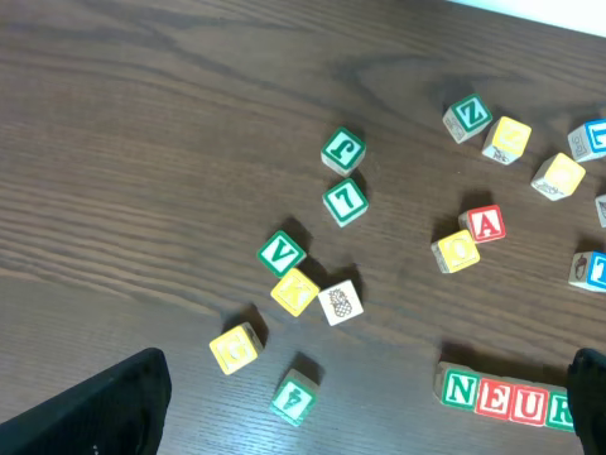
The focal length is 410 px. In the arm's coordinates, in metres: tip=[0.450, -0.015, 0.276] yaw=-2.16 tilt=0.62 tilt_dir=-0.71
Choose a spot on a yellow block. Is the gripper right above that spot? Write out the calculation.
Yellow block: pixel (294, 291)
Spot straight below the gripper: (337, 315)
Offset right in the image ≈ -0.036 m
Offset up in the image ≈ 0.019 m
Image right, in the arm's axes = (cos(yaw), sin(yaw)) = (cos(-2.16), sin(-2.16)) = (-0.556, -0.831)
Image up, in the arm's axes = (-sin(yaw), cos(yaw)) = (0.831, -0.556)
Move = offset right * image right + offset up * image up = -0.036 * (-0.556, -0.831) + 0.019 * (0.831, -0.556) = (0.036, 0.019) m
New position = tip + move = (0.450, -0.015) + (0.036, 0.019) = (0.486, 0.004) m
Length of the move = sqrt(0.036^2 + 0.019^2) = 0.041 m
Lined up (within 0.02 m)? 0.041 >= 0.02, so no
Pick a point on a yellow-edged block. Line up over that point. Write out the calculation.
Yellow-edged block: pixel (236, 346)
Spot straight below the gripper: (337, 315)
Offset right in the image ≈ -0.082 m
Offset up in the image ≈ -0.026 m
Image right, in the arm's axes = (cos(yaw), sin(yaw)) = (cos(-2.16), sin(-2.16)) = (-0.556, -0.831)
Image up, in the arm's axes = (-sin(yaw), cos(yaw)) = (0.831, -0.556)
Move = offset right * image right + offset up * image up = -0.082 * (-0.556, -0.831) + (-0.026) * (0.831, -0.556) = (0.024, 0.083) m
New position = tip + move = (0.450, -0.015) + (0.024, 0.083) = (0.474, 0.068) m
Length of the move = sqrt(0.024^2 + 0.083^2) = 0.086 m
Already lined up (within 0.02 m)? 0.086 >= 0.02, so no
